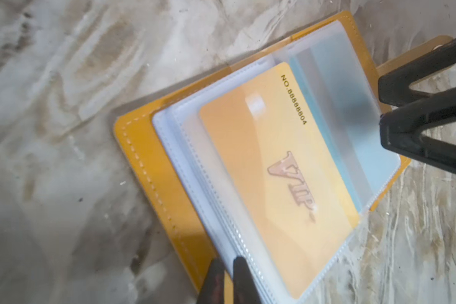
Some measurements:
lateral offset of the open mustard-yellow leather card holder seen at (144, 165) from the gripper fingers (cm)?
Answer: It comes to 3.0 cm to the left.
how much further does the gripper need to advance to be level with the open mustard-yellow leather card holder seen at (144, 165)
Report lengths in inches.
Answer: Close to 0.8 in.
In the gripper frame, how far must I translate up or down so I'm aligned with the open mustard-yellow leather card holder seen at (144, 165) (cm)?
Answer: It's 3.3 cm up.
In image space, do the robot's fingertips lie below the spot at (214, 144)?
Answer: Yes.
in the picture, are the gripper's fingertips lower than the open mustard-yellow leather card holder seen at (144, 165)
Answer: Yes.
